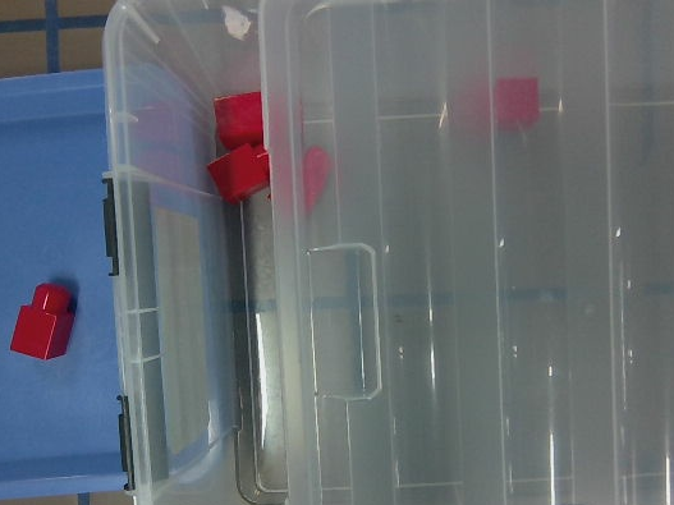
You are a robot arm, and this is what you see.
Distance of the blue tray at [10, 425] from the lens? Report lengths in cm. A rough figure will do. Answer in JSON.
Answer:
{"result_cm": 50}
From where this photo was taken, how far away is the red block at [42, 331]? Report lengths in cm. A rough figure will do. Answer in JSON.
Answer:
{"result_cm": 47}
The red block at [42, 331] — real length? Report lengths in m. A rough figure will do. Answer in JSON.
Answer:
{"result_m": 0.06}
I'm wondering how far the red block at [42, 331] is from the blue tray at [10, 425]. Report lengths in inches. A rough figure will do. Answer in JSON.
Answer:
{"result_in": 4}
